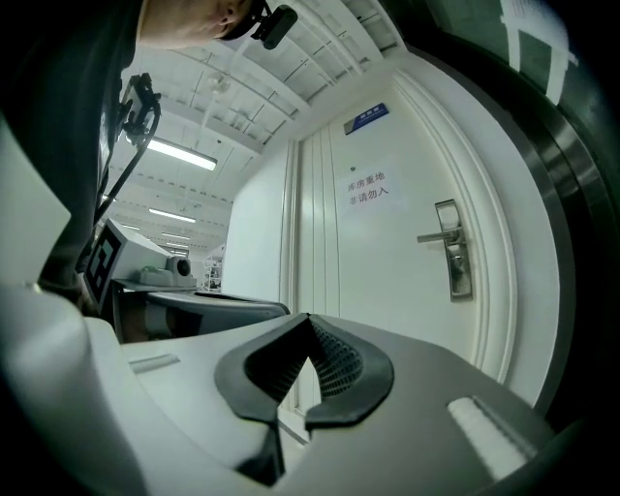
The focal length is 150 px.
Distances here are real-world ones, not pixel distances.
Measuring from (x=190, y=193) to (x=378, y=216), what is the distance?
337.8 cm

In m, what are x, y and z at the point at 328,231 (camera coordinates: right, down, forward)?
(0.095, -0.066, 0.750)

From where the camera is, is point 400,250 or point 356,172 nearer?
point 400,250

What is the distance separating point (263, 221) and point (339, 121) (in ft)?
3.147

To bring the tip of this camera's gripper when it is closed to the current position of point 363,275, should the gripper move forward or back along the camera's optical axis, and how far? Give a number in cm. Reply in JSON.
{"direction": "forward", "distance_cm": 47.2}

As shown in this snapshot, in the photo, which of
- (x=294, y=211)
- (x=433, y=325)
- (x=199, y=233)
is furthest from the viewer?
(x=199, y=233)

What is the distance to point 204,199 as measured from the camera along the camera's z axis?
257.7cm

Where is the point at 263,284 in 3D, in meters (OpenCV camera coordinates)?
(-0.349, 0.299, 1.029)

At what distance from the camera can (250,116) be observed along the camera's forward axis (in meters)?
1.318

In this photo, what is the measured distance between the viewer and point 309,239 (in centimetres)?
83.6

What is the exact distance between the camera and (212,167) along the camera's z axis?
1503mm

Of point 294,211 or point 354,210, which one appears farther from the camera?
point 294,211

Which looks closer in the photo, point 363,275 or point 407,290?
point 407,290

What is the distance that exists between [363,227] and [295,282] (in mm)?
489

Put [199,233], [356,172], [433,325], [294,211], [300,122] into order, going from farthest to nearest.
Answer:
[199,233] → [300,122] → [294,211] → [356,172] → [433,325]

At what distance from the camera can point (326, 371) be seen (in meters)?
0.080

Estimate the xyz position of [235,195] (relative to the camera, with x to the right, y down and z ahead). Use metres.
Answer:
(-1.132, -0.737, 2.027)

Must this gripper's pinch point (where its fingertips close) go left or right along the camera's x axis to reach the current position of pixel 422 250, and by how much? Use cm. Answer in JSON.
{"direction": "right", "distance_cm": 39.7}

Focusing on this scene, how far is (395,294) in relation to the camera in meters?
0.475

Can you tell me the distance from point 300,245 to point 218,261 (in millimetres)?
3727

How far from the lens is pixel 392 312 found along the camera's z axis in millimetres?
468

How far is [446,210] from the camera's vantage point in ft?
1.277

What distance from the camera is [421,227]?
447mm

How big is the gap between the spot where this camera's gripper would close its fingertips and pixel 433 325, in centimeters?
52.8

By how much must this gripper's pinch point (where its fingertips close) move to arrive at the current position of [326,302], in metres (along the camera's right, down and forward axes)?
(0.087, 0.233, 0.572)

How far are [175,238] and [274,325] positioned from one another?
17.297 ft

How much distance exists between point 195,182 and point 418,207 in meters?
3.260
